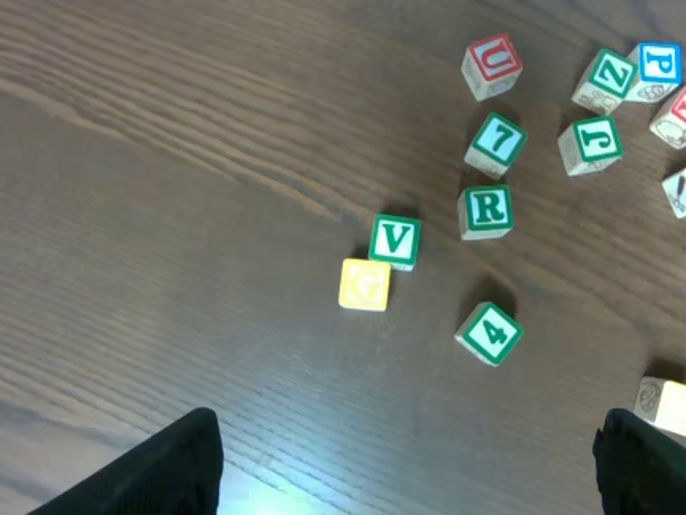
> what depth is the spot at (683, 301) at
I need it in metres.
0.341m
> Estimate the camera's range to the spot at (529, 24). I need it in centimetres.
37.9cm
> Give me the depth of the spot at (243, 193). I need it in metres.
0.374m
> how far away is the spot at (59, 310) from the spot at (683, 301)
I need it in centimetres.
43.3cm
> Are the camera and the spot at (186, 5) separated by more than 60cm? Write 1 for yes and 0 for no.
0
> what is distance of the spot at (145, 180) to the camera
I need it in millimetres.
381mm
